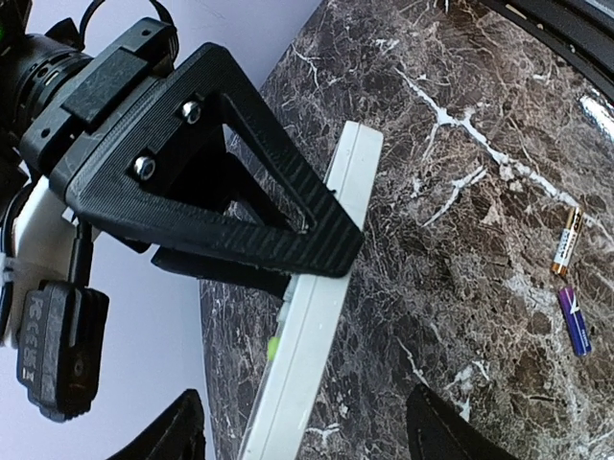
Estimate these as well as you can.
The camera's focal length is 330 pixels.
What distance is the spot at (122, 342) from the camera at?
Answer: 0.561m or so.
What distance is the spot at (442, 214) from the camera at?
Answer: 0.248m or so.
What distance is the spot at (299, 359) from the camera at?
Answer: 0.085m or so.
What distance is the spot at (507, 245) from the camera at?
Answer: 0.196m or so.
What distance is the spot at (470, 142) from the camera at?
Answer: 0.234m or so.
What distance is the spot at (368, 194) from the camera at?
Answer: 0.103m or so.
